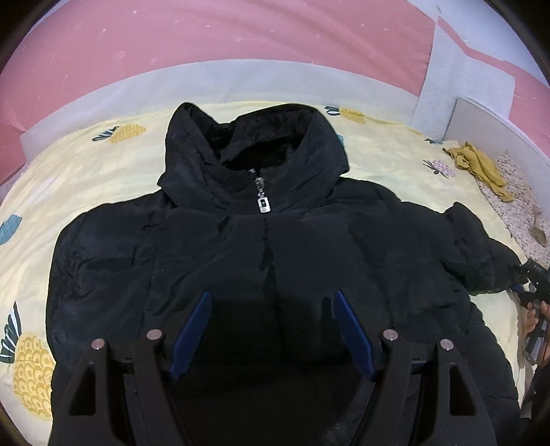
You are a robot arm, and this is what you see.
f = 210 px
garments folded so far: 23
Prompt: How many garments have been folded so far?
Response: So far, 23 garments have been folded.

Prompt: Is pixel x=129, y=191 out past 100 mm from the camera?
Response: Yes

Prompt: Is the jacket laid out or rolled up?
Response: Laid out

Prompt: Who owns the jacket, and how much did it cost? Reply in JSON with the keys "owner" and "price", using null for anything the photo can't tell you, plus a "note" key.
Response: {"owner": null, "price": null, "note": "The photo can't show who owns the jacket or what it cost."}

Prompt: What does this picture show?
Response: A black puffer jacket is laid out on a cream patterned sheet in front of a pink and white surface, with dark gripper fingers with blue tips in the foreground.

